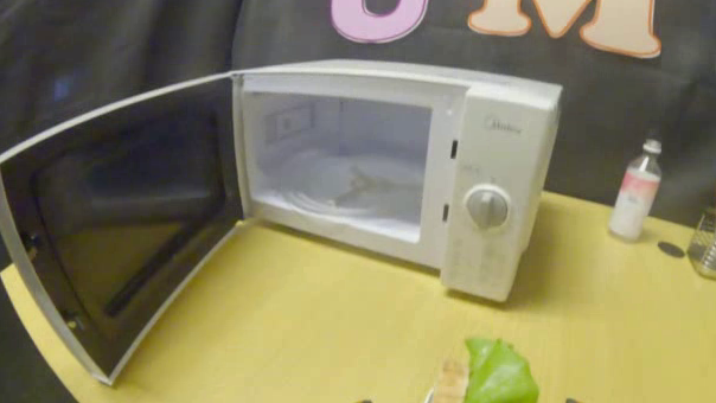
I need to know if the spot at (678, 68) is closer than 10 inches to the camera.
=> No
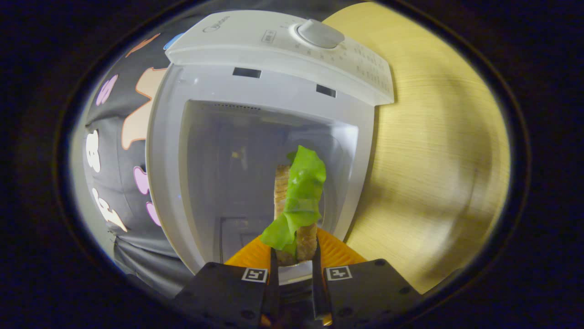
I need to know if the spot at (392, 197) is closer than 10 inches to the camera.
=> Yes
